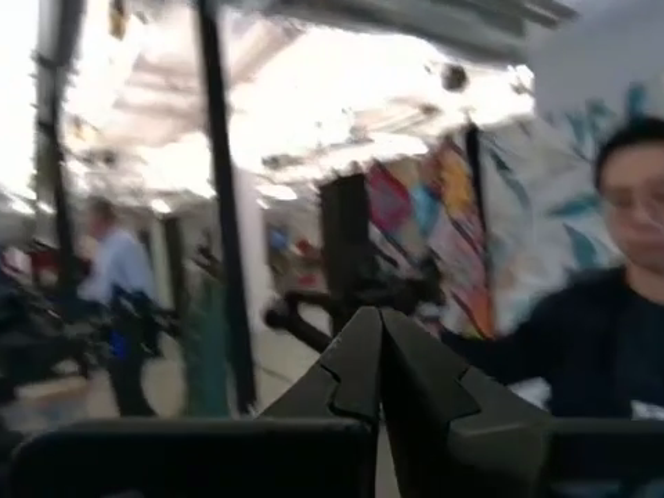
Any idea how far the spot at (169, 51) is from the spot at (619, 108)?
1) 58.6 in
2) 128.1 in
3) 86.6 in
2) 128.1 in
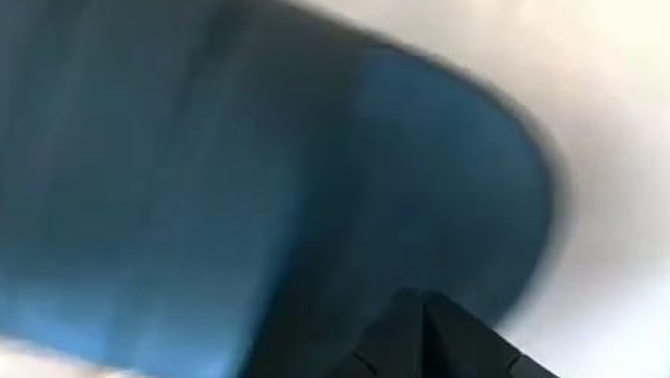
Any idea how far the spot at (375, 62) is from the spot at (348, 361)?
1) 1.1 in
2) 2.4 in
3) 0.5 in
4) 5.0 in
2) 2.4 in
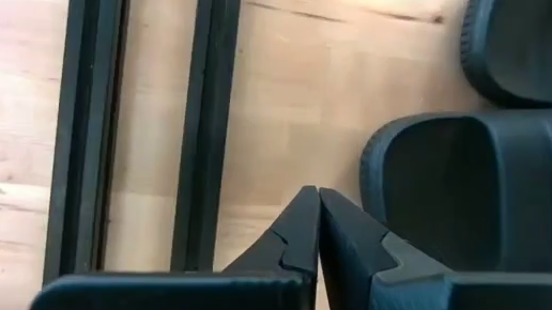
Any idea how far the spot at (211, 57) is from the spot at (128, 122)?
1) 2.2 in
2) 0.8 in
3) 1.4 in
1) 2.2 in
